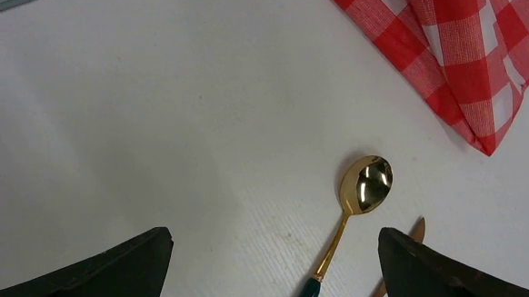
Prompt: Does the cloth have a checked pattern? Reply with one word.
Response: Yes

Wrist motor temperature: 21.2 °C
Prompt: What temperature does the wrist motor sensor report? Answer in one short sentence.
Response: The wrist motor temperature is 21.2 °C.

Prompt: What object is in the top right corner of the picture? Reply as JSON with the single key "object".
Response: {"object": "cloth"}

Prompt: Operator question: is the green-handled spoon at (319,278) on the right of the gripper? Answer yes or no.
Response: yes

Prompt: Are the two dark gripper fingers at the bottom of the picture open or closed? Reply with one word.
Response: Open

